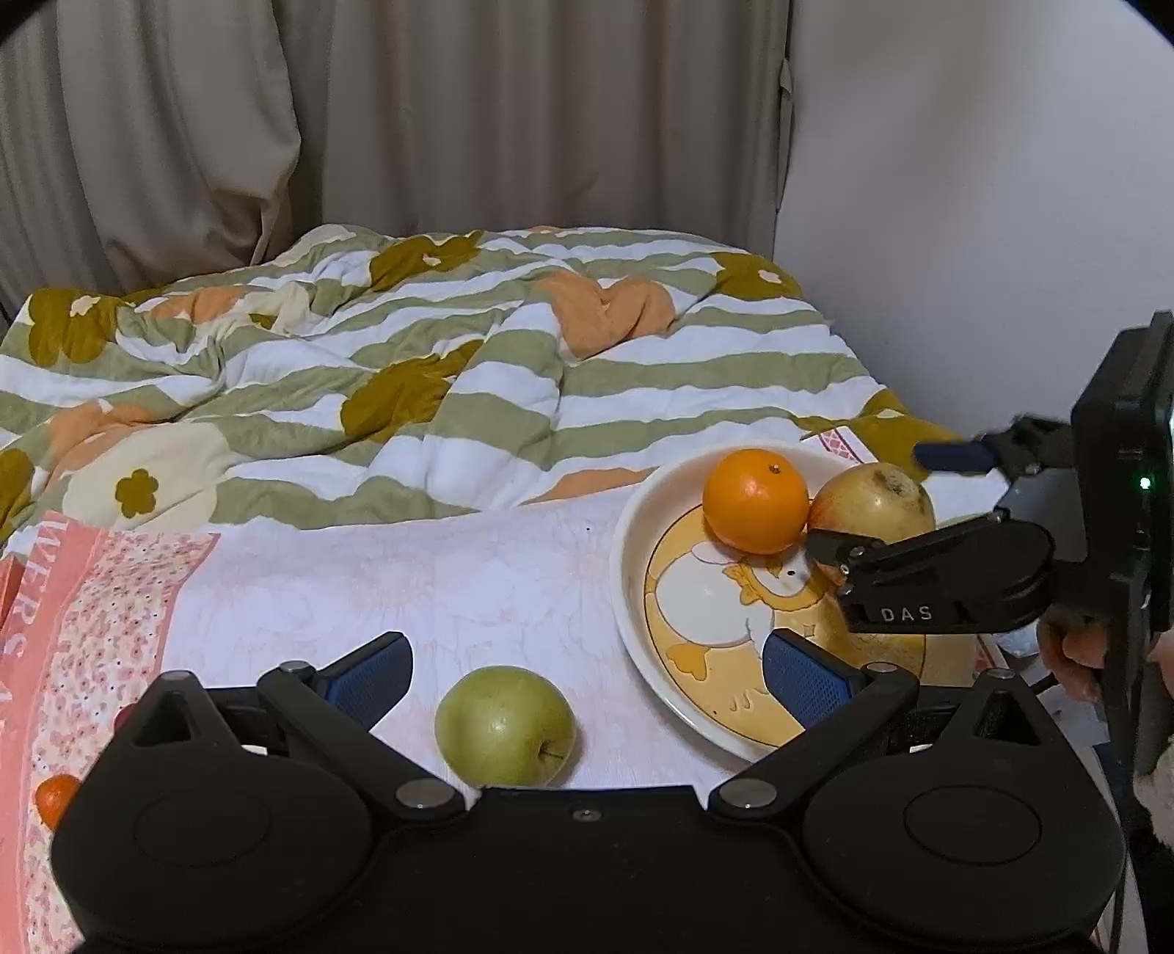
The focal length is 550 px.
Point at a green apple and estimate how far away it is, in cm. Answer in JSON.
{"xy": [503, 723], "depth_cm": 18.9}
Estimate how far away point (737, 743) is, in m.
0.196
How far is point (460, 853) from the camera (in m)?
0.051
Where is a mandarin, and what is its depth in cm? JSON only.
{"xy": [756, 501], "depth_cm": 27.1}
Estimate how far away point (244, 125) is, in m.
0.742
